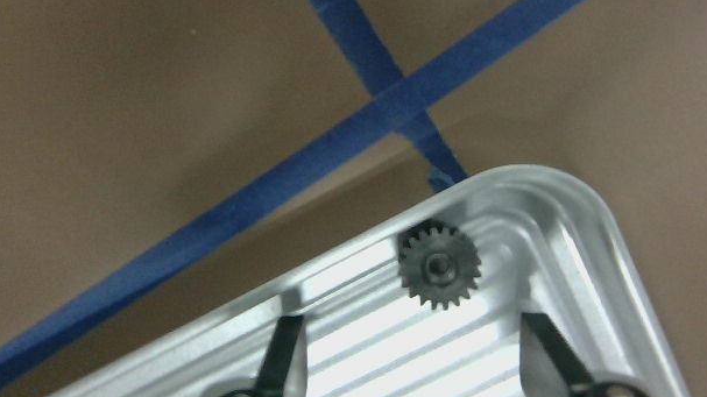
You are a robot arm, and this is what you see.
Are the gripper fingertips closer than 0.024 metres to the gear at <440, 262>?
no
